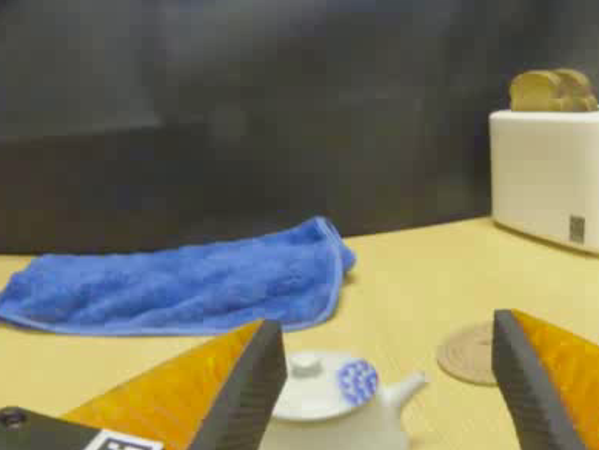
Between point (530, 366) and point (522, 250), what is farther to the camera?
point (522, 250)

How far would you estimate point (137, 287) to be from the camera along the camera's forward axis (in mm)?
399

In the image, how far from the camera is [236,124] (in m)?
0.546

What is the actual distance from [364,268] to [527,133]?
0.223 meters

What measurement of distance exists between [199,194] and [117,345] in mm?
275

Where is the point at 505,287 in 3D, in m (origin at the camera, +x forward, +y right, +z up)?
(0.360, 0.154, -0.061)

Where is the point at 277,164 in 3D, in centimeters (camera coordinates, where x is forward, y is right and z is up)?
(56.4, -2.5, 7.7)

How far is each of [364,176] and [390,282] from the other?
198 millimetres

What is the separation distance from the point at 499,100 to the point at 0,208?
0.676 meters

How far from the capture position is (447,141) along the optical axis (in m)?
0.540

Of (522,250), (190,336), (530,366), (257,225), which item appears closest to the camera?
(530,366)

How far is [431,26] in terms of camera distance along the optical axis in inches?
19.30

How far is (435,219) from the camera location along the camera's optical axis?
22.57 inches

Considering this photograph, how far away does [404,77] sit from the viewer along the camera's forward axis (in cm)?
51.5

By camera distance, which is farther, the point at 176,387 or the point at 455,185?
the point at 455,185

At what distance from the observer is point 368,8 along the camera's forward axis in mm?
487

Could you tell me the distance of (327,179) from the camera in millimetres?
567

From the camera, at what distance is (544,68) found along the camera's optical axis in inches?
19.61

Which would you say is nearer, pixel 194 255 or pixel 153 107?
pixel 194 255

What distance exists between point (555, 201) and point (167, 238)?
0.446 meters

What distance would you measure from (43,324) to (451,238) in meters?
0.400

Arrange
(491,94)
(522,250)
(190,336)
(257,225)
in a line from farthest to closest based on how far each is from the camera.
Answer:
(257,225) > (491,94) > (522,250) > (190,336)

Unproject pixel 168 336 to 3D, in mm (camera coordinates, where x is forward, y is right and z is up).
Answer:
(365, -101, -100)
